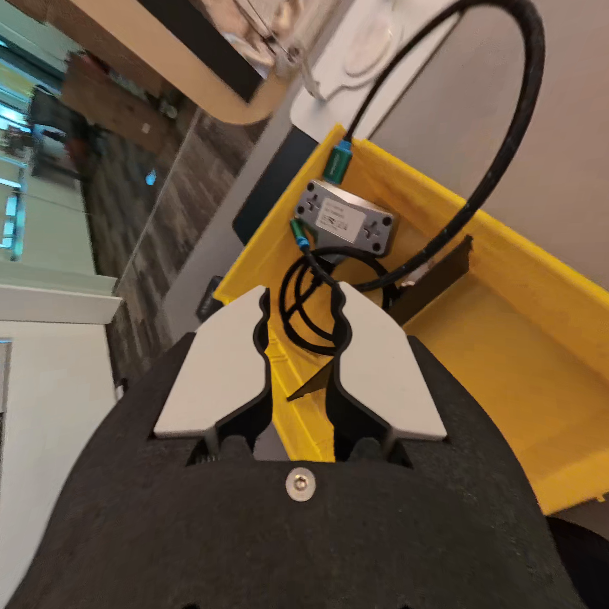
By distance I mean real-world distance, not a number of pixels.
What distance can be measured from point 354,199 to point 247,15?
15.7cm

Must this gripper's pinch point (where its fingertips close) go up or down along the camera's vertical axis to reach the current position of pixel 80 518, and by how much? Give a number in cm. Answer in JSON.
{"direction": "down", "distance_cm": 4.8}

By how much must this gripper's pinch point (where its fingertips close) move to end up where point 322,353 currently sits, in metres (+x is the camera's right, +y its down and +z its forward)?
(0.021, 0.063, 0.142)

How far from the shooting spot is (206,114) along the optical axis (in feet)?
6.86

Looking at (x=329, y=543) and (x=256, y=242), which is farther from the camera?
(x=256, y=242)

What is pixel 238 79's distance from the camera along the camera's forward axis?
21.5 cm

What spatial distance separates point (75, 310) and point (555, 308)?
353.6cm

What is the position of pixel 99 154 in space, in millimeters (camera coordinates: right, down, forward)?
(-3443, -2516, 4290)

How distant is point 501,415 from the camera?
20.6 centimetres

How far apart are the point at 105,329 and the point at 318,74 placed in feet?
11.38

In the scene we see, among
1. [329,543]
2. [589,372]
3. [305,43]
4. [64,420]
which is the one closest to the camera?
[329,543]

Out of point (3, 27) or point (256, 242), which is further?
point (3, 27)

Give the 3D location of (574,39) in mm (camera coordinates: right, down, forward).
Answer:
(220, -215, 208)

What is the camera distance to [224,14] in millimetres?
191

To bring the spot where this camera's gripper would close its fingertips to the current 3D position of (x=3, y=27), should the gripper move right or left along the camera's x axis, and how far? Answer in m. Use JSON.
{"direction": "left", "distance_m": 4.382}

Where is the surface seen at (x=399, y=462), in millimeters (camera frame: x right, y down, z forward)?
(23, 38, 61)

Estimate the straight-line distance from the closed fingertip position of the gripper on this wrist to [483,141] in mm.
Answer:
241

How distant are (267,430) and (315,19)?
16.83 inches

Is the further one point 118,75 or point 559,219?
point 118,75

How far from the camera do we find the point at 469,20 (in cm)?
25.9

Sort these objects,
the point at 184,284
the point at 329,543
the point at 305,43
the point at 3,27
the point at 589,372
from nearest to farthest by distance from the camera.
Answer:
the point at 329,543, the point at 589,372, the point at 305,43, the point at 184,284, the point at 3,27

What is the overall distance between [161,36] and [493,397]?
0.38 metres

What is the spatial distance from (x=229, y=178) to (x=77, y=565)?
6.621ft

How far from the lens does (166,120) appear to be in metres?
2.50

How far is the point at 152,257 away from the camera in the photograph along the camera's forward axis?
8.024ft

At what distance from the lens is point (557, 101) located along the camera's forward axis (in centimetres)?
21.0

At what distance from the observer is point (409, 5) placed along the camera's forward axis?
11.67 inches
